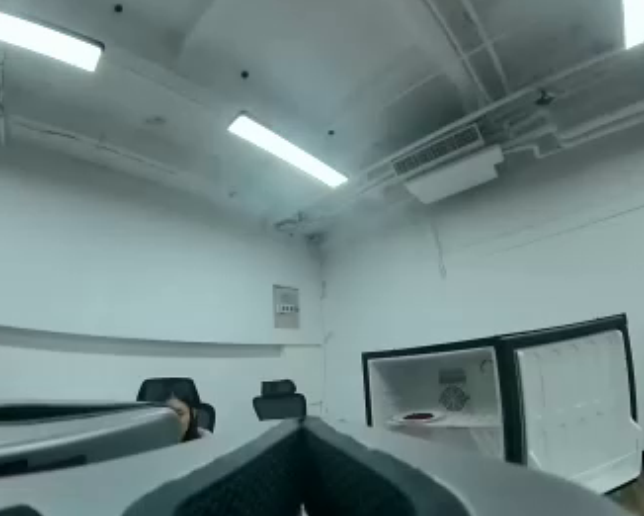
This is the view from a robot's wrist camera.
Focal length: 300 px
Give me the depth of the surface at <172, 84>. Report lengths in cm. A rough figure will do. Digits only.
180
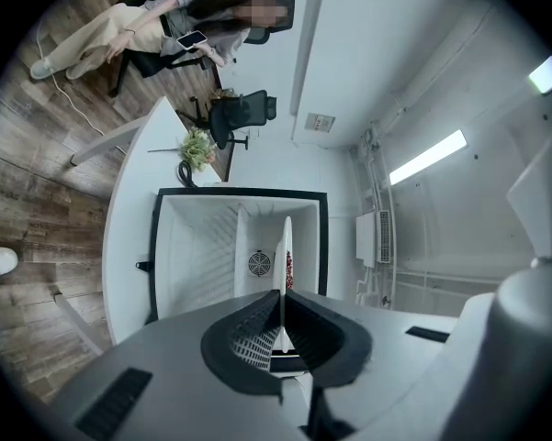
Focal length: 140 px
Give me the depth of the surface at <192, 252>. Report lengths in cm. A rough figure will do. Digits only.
44
